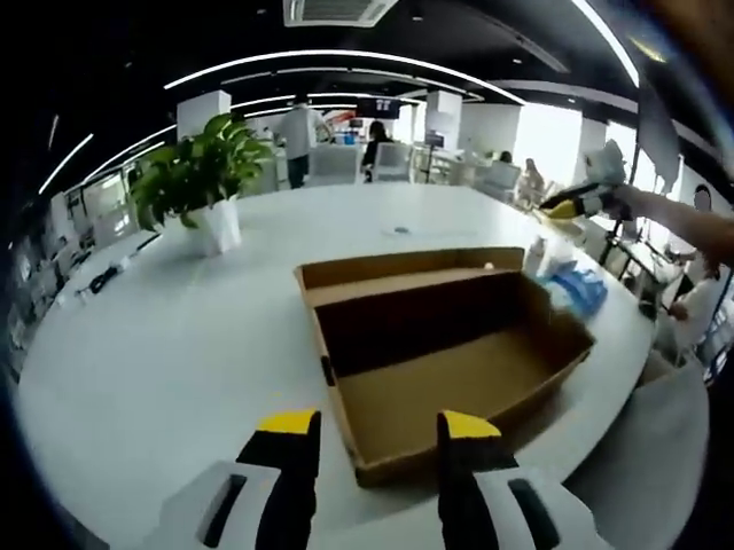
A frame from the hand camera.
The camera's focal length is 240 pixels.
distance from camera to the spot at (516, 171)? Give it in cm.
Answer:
Along the camera's viewing axis, the spot at (516, 171) is 238.2cm out.
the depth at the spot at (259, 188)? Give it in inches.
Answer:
The distance from the camera to the spot at (259, 188) is 101.1in.
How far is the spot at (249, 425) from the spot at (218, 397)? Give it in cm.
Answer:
The actual distance between the spot at (249, 425) and the spot at (218, 397) is close to 5.9cm.
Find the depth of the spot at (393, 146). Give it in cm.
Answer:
The depth of the spot at (393, 146) is 215.9cm.
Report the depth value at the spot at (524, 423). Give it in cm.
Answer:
Relative to the camera, the spot at (524, 423) sits at a depth of 22.0cm.
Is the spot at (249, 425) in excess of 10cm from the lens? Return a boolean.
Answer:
true
